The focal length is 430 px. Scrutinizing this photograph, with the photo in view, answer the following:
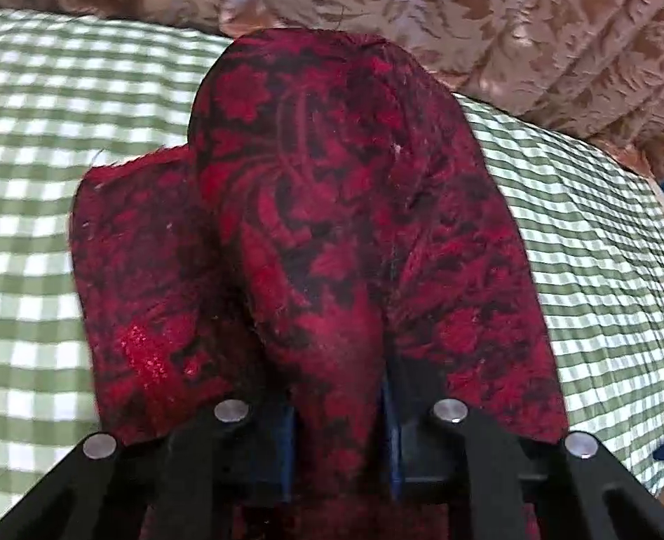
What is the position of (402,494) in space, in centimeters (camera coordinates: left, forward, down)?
(-1.3, 7.0, 4.1)

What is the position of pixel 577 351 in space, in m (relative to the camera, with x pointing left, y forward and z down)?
(-0.251, 0.389, 0.090)

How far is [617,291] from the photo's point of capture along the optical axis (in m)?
0.48

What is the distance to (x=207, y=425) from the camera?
7.7 cm

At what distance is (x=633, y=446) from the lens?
0.36 metres

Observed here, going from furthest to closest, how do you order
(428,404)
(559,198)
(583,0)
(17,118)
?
(559,198), (583,0), (17,118), (428,404)

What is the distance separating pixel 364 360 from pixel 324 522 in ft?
0.14

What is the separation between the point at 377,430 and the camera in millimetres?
87

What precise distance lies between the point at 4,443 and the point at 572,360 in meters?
0.46

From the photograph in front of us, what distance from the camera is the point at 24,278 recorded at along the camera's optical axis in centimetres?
21.1

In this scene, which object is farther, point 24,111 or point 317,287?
point 24,111

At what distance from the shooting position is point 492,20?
0.45m

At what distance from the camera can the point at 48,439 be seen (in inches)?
6.96

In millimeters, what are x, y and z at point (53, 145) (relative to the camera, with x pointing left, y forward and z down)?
(204, 258, -86)

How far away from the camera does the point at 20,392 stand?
181 mm

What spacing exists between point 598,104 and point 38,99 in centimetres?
81.6

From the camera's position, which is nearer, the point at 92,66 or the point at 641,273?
the point at 92,66

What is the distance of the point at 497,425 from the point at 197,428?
0.06 metres

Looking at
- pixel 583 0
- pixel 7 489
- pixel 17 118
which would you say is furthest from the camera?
pixel 583 0

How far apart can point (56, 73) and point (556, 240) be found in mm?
557

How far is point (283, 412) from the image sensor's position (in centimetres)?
8.4

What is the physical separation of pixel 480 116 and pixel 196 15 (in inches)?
15.25
